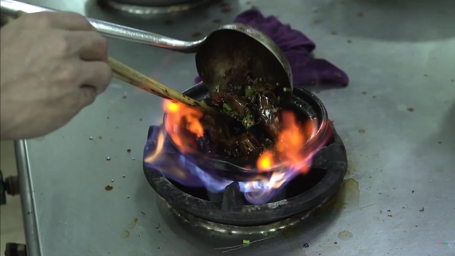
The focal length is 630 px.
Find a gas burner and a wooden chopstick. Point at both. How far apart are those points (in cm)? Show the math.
Gas burner: at (236, 200), depth ~ 72.5 cm
Wooden chopstick: at (147, 82), depth ~ 68.6 cm
Gap across the image ~ 16.4 cm
Depth gap = 72.5 - 68.6 = 3.9 cm
Total distance = sqrt(gap across the image**2 + depth gap**2) = sqrt(16.4**2 + 3.9**2) = 16.9 cm
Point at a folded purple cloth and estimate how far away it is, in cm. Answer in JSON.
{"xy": [295, 52], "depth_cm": 96.9}
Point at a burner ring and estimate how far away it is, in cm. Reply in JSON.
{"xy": [241, 229], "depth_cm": 74.1}
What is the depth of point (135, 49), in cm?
107.0
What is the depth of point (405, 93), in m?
0.916
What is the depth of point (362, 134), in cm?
85.7
